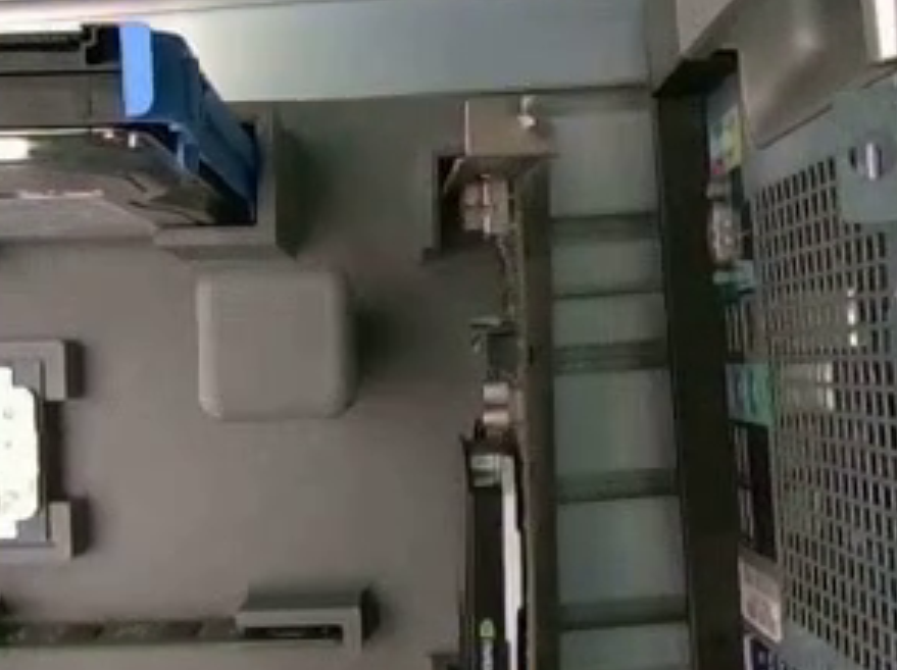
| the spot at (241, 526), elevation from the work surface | 0.0 in. |
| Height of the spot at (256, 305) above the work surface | 5.5 in. |
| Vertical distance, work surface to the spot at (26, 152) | 5.7 in. |
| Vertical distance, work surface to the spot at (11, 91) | 5.9 in. |
